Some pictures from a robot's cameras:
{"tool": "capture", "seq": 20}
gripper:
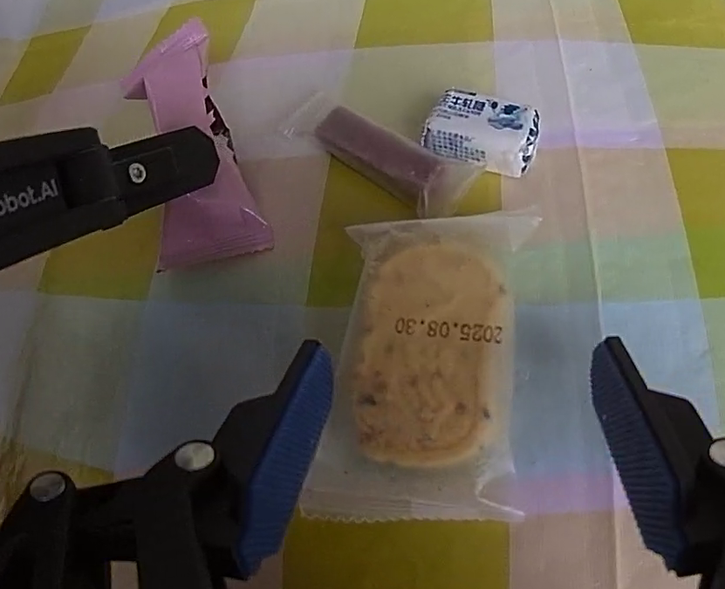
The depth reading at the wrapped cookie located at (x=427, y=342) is 12.4 cm.
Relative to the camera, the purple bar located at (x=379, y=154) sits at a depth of 16.1 cm.
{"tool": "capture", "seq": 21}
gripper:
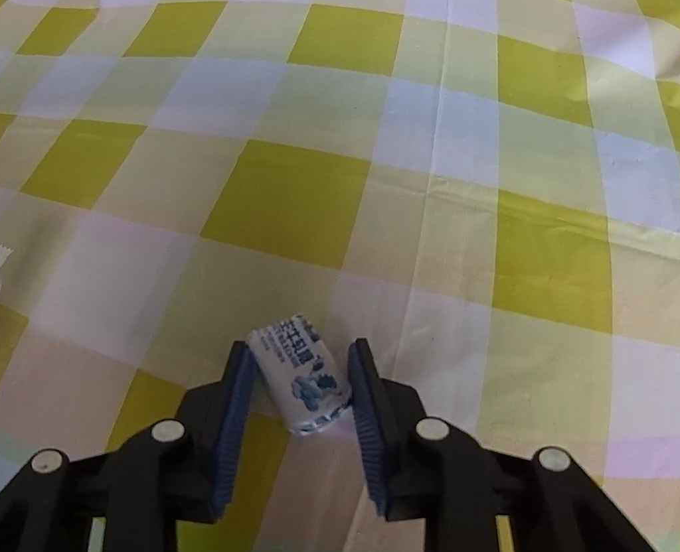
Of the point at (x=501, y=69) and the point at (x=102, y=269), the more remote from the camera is the point at (x=501, y=69).
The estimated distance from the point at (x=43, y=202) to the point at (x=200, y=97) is 9.6 cm.
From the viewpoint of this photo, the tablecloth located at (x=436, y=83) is 18.7 cm away.
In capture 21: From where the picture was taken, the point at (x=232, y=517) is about 10.5 cm away.
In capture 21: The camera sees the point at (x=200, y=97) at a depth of 18.7 cm.
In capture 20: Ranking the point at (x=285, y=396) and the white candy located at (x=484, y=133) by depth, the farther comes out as the white candy located at (x=484, y=133).
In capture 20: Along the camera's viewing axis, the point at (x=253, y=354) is 15.3 cm out.
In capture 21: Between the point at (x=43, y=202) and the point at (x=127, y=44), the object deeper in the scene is the point at (x=127, y=44).
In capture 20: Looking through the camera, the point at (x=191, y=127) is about 14.7 cm away.
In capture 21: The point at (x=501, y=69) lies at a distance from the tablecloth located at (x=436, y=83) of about 4.2 cm.
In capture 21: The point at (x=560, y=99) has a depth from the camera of 18.3 cm.
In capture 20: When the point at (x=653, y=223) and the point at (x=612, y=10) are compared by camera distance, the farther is the point at (x=612, y=10).
